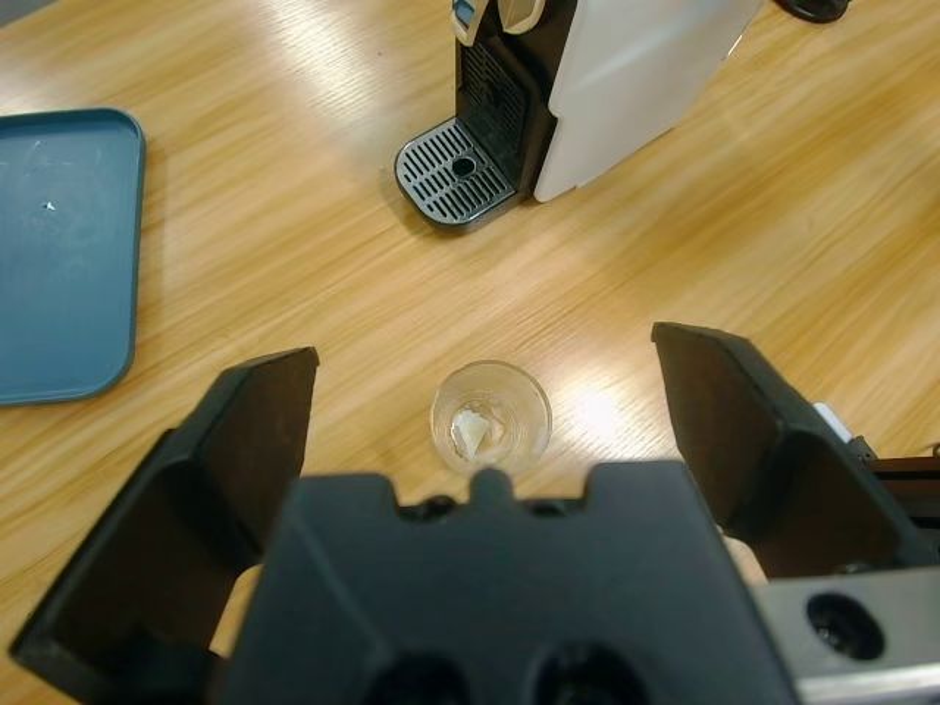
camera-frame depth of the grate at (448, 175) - 13.8 inches.
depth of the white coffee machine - 9.9 inches.
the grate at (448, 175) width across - 2.9 inches.
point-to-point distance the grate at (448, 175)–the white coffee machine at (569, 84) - 4.9 inches.
